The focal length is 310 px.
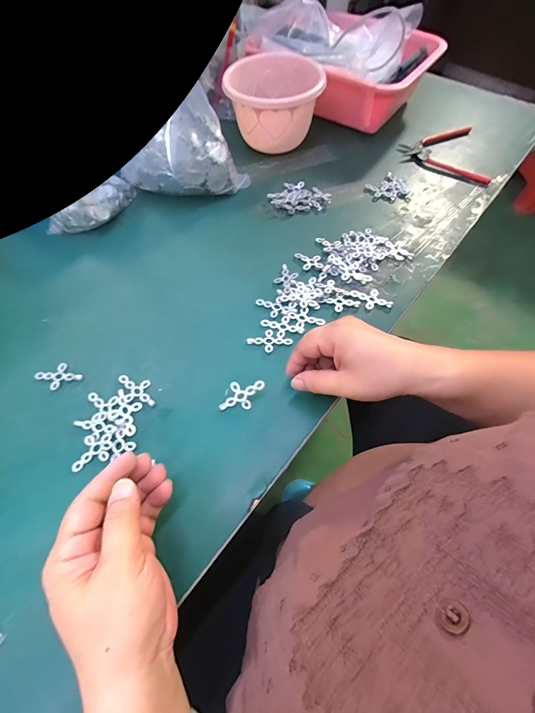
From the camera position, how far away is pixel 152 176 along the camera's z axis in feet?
1.334

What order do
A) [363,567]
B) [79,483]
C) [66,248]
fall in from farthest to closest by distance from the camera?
[66,248]
[79,483]
[363,567]

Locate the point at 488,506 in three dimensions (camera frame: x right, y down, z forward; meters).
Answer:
(0.110, 0.075, 0.152)

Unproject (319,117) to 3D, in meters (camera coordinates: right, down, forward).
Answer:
(0.088, -0.408, 0.522)

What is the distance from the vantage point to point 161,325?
1.140 feet

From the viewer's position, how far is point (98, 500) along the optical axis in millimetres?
204

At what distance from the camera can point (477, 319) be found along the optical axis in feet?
3.865

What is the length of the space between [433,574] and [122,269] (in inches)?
16.43

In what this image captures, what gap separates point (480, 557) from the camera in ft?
0.461

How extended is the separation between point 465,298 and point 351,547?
50.33 inches

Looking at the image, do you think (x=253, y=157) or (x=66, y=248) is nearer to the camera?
(x=66, y=248)

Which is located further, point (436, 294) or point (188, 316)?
point (436, 294)

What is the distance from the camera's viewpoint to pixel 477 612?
5.12 inches

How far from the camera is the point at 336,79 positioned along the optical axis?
46.0cm

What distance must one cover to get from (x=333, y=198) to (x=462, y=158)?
0.772 feet

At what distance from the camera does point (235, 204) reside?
0.448m

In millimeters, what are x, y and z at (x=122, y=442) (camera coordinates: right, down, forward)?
(-135, 80, 285)

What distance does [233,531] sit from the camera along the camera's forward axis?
25.6cm

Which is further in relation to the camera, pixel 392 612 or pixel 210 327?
pixel 210 327

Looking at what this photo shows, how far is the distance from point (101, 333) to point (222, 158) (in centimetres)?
28.3

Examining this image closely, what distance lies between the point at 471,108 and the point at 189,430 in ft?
2.338

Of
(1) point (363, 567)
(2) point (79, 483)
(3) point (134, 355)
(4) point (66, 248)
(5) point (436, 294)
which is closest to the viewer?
(1) point (363, 567)

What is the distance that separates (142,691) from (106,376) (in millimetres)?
246
